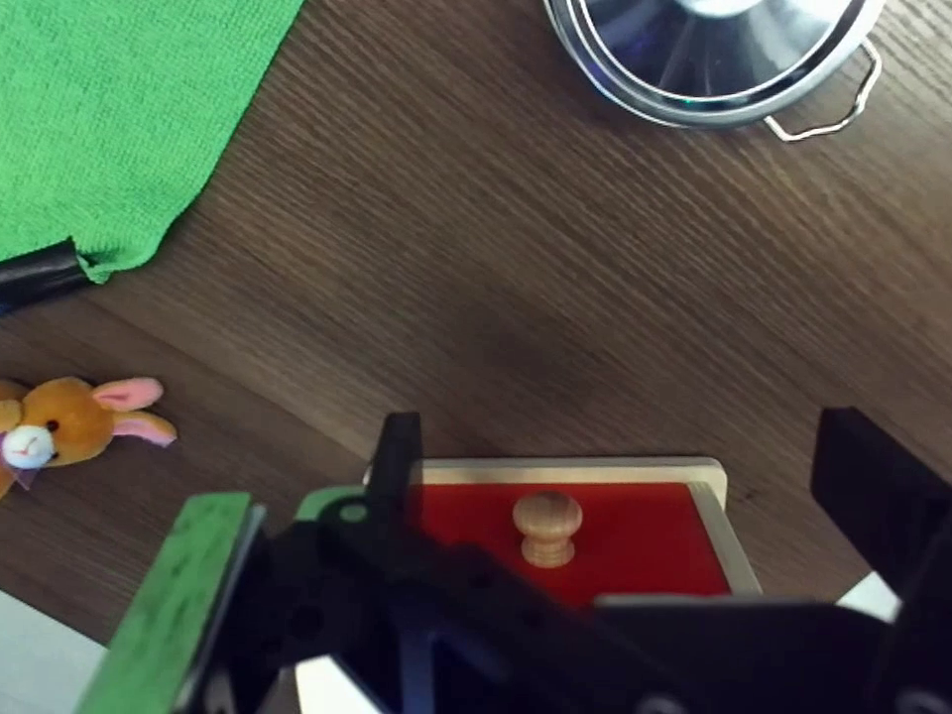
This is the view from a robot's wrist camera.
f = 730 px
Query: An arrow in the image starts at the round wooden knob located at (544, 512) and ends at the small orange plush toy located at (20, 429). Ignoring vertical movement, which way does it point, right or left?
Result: Left.
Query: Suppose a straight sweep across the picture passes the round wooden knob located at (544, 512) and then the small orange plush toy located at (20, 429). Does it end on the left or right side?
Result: Left.
